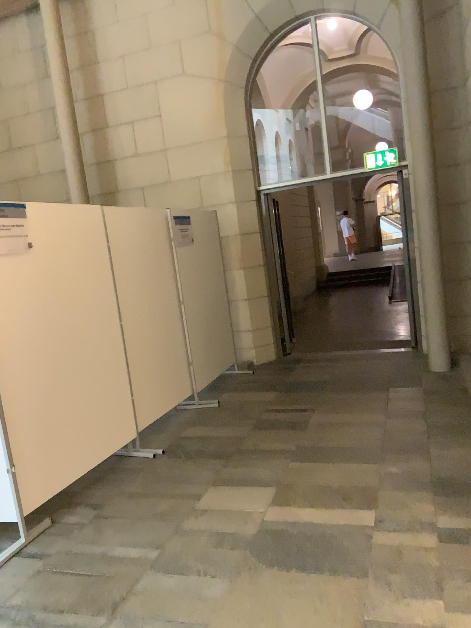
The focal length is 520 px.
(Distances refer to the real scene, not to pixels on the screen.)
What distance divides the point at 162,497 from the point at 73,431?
2.38 ft

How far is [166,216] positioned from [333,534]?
10.3 ft

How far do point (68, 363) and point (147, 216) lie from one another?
1622 mm

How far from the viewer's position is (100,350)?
3.74 metres

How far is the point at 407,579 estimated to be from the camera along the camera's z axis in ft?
7.36

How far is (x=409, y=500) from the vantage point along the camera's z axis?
114 inches

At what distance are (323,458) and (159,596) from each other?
1.56 metres

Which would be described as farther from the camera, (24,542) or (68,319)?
(68,319)

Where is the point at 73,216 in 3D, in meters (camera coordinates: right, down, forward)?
(-1.11, -0.66, 3.57)

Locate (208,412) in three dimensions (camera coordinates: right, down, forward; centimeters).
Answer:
(-26, 93, 486)

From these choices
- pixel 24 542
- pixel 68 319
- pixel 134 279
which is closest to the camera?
pixel 24 542

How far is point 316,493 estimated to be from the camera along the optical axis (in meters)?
3.09

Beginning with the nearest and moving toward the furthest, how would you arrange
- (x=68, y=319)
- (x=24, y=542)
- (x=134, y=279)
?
1. (x=24, y=542)
2. (x=68, y=319)
3. (x=134, y=279)

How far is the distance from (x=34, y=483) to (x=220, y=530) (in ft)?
3.78

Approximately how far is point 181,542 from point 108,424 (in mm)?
1281

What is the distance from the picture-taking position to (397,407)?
14.3 feet

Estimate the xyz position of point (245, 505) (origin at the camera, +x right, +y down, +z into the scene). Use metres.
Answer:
(0.05, 1.13, 3.05)

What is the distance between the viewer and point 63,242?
136 inches

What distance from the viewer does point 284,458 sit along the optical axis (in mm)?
3631

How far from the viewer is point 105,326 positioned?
3.81m

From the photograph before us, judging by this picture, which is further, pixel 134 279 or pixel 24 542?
pixel 134 279

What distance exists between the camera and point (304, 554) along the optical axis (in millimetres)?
2506
